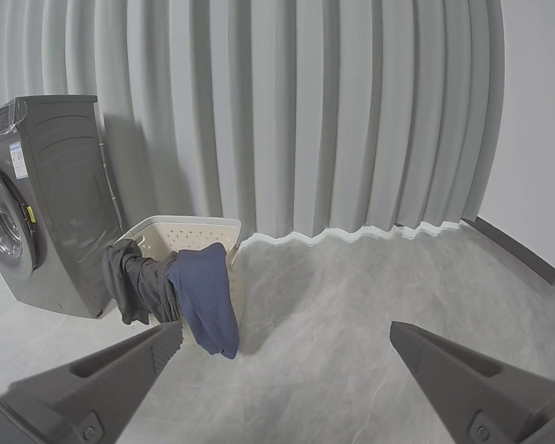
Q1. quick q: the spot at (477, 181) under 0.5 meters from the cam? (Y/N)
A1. N

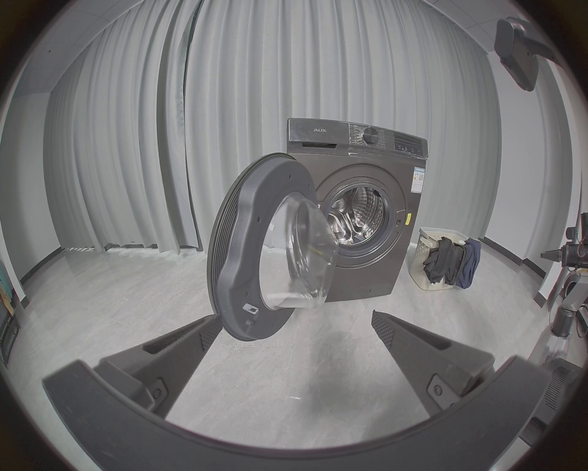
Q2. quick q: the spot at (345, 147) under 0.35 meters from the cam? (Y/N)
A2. N

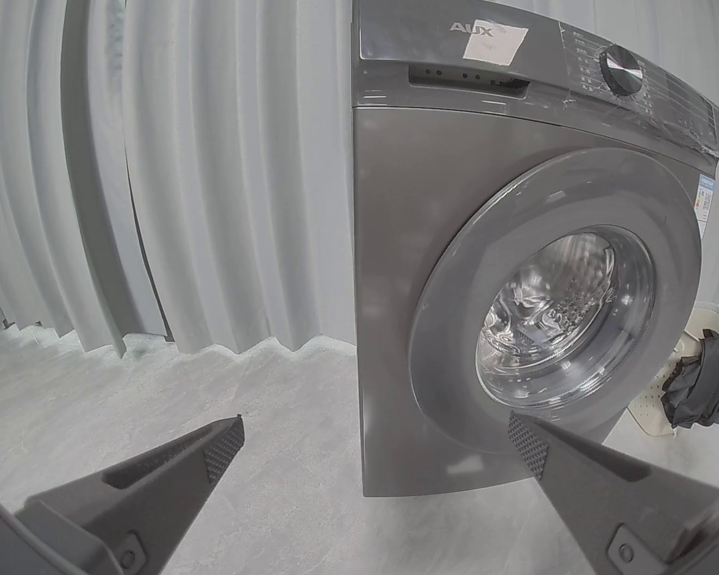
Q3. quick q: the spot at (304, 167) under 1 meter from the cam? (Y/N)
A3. Y

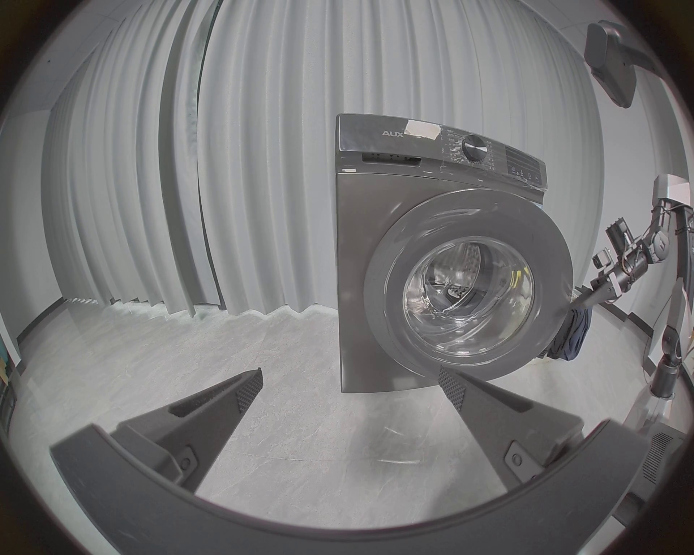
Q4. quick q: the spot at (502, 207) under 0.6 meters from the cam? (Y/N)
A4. Y

